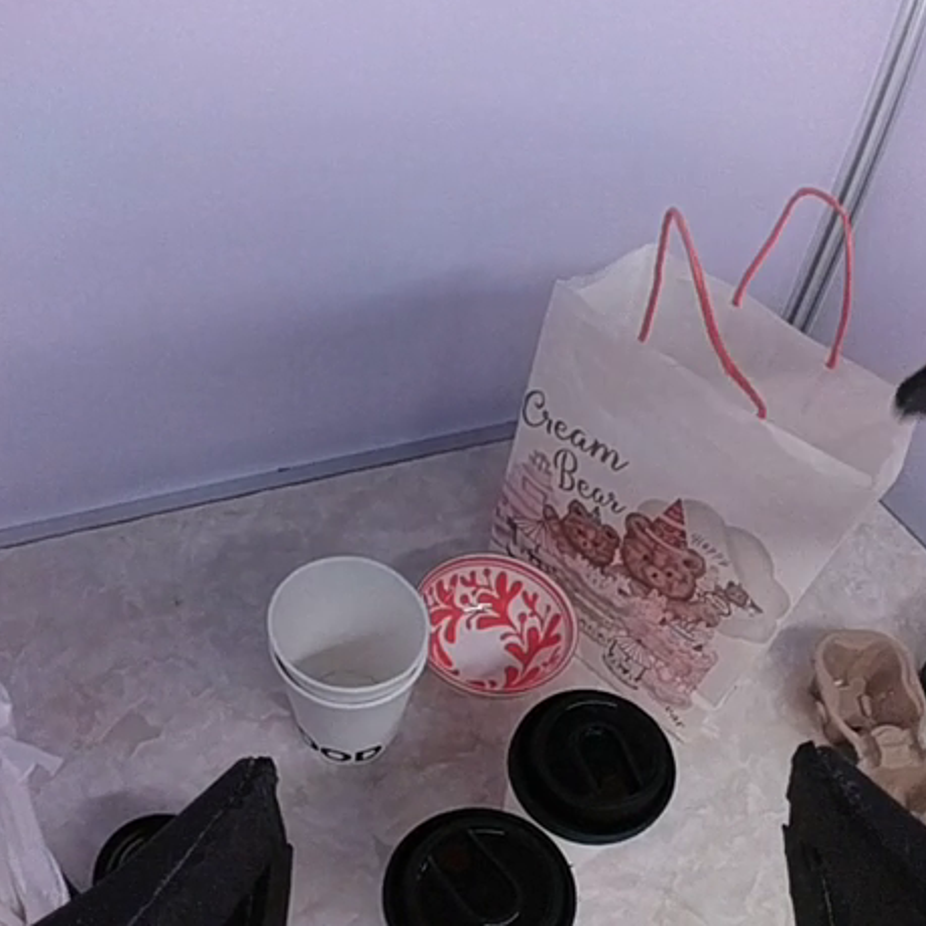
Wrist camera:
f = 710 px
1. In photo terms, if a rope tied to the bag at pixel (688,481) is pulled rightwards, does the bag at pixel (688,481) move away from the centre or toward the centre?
away from the centre
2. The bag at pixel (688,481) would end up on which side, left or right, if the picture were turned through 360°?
right
